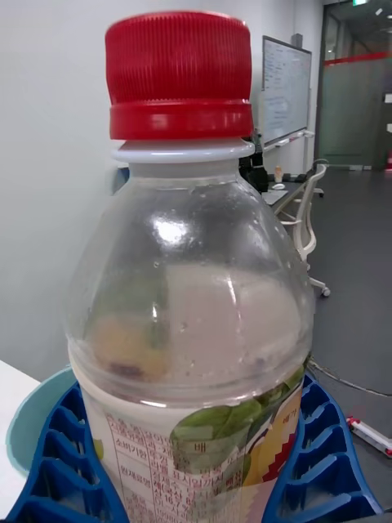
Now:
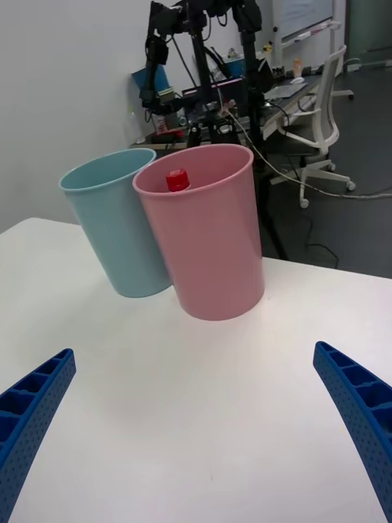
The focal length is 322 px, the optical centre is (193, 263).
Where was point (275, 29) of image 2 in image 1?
[259, 135]
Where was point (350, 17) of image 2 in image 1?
[320, 126]
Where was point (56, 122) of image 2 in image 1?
[32, 213]
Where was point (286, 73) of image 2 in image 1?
[267, 176]
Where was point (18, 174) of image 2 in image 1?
out of view
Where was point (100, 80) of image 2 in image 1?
[86, 172]
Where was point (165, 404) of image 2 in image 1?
out of view
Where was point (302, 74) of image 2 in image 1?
[282, 180]
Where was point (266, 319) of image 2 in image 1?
out of view
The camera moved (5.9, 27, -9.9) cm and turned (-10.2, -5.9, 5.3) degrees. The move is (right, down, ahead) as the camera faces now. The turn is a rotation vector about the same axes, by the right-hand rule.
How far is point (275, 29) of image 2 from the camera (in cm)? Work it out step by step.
In image 1: (259, 135)
Lens distortion: too large to triangulate
Depth by eye: about 272.9 cm
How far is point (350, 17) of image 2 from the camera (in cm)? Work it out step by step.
In image 1: (320, 126)
Lens distortion: too large to triangulate
Depth by eye: about 526.6 cm
